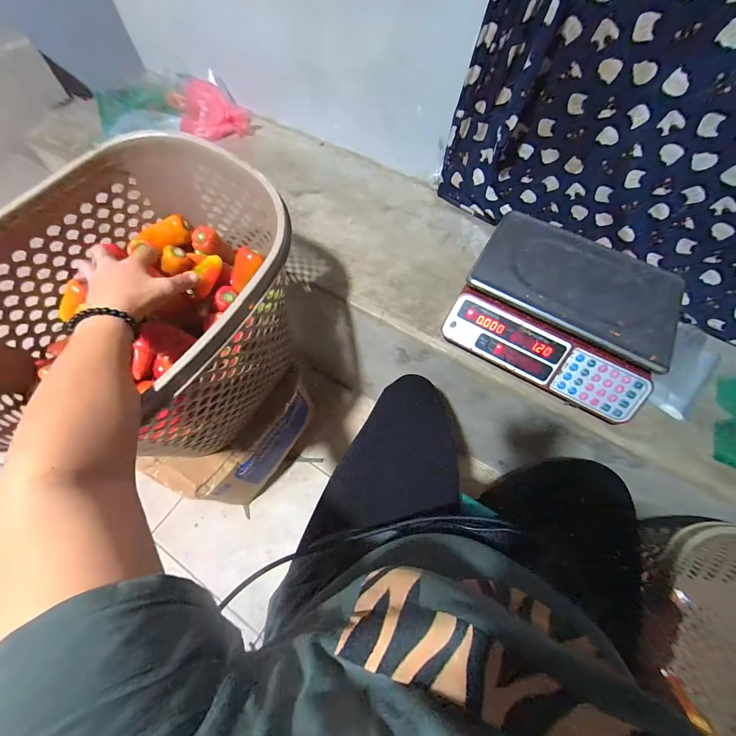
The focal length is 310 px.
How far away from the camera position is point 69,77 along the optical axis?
62.77 inches

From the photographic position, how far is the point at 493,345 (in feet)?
1.86

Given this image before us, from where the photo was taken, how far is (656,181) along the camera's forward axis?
1.902 ft

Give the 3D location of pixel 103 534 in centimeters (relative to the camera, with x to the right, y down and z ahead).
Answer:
(-16.4, 10.3, 19.4)

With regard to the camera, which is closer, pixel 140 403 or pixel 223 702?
pixel 223 702

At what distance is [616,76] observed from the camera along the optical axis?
49.7 centimetres

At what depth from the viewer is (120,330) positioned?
0.32 meters

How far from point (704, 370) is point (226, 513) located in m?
1.20

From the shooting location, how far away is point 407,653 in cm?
17.4

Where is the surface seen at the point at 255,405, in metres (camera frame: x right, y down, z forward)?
(-0.231, 0.078, 0.643)

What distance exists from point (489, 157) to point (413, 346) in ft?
1.44

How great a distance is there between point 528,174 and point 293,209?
55.1 centimetres

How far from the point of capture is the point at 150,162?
460mm

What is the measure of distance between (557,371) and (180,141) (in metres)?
0.68

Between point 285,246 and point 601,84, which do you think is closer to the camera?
point 285,246

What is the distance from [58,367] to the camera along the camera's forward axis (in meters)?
0.27

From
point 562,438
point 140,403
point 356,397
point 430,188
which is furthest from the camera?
point 356,397

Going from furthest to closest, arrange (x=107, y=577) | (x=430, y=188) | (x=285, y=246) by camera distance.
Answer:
(x=430, y=188) → (x=285, y=246) → (x=107, y=577)

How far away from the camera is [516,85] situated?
21.77 inches

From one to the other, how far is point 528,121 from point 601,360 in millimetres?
467

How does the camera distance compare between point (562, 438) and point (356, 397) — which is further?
point (356, 397)

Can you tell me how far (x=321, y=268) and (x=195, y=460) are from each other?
1.630ft

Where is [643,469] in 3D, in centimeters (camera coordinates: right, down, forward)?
(49.6, 18.4, 56.4)
